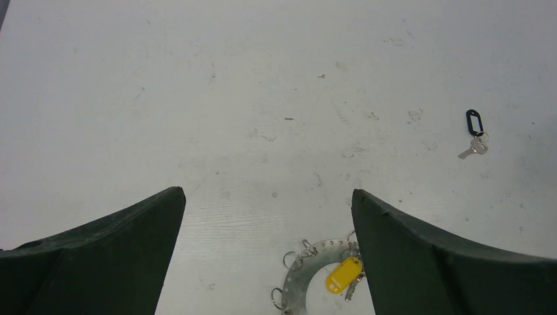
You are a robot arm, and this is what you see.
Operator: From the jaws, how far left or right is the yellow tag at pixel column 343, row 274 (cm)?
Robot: 8.2 cm right
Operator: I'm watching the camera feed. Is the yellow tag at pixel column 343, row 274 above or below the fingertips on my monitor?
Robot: below
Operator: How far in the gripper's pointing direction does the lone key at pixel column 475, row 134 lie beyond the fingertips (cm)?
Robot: 22.1 cm
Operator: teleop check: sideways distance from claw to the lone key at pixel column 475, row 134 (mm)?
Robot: 301 mm right
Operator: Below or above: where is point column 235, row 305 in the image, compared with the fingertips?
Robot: below
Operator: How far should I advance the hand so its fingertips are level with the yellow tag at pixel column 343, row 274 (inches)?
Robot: 1.0 in
